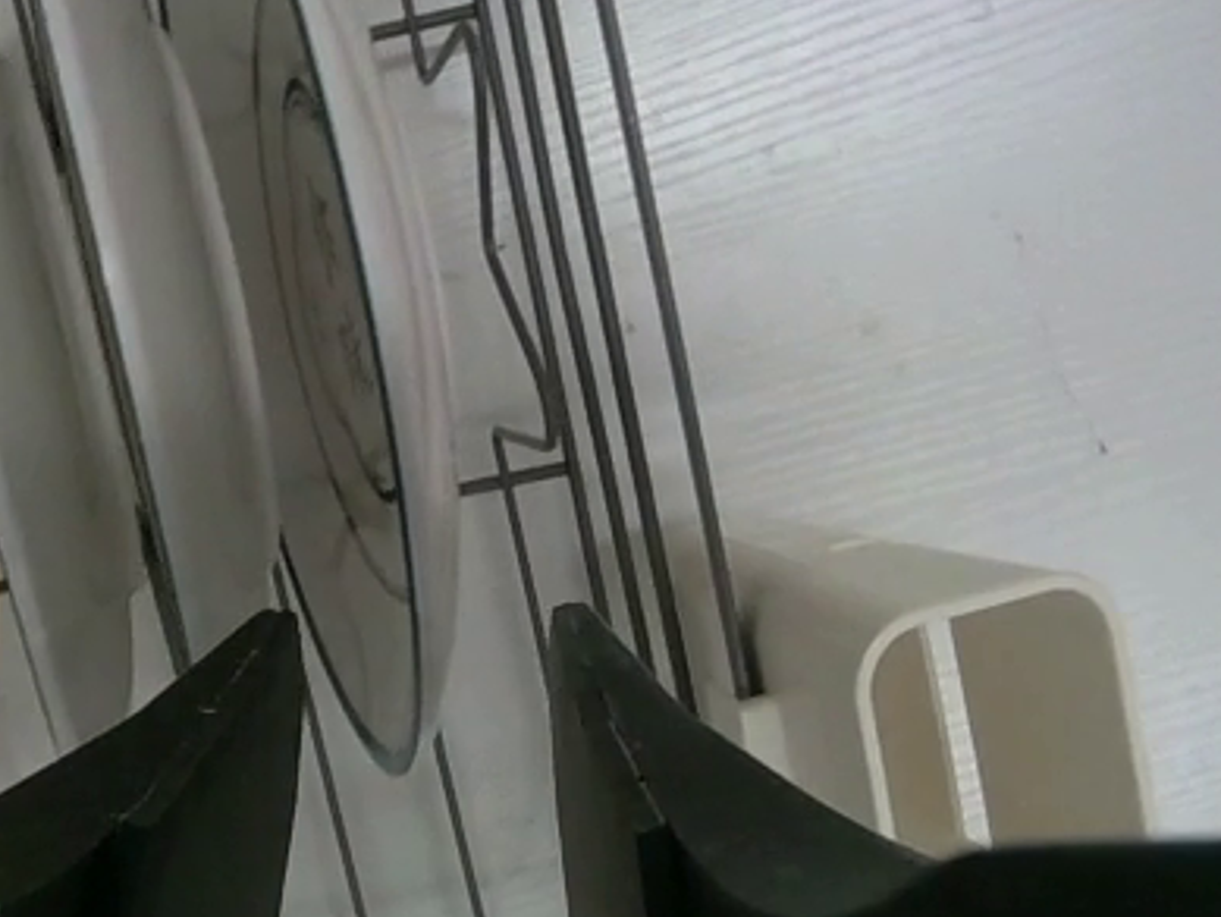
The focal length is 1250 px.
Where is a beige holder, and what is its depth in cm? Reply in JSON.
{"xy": [849, 617], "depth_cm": 18.7}
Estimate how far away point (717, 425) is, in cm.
31.8
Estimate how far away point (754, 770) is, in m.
0.092
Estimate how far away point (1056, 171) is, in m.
0.305
